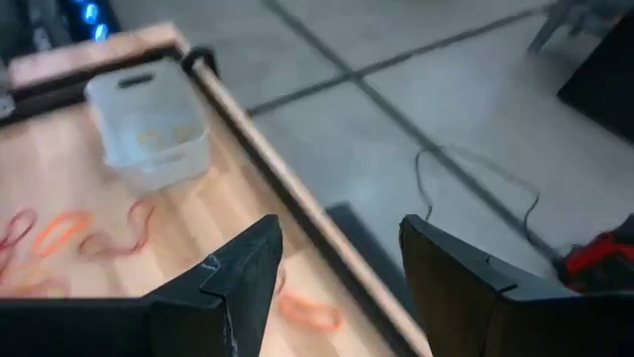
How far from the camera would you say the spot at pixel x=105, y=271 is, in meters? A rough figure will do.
Around 0.40 m.
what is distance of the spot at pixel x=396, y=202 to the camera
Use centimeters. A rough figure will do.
Around 152 cm.
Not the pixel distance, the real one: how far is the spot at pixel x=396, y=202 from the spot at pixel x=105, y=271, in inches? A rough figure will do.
Around 51 in.
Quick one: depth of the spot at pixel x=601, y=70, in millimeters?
Around 1857 mm.
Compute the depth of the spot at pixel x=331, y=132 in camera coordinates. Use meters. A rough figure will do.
Around 1.76 m.
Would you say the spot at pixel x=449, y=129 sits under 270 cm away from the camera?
Yep.
